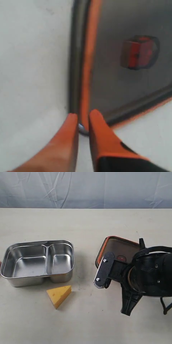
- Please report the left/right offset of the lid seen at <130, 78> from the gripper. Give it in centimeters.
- 5.7 cm to the right
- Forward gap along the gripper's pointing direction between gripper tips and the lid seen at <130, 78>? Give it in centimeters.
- around 9.8 cm
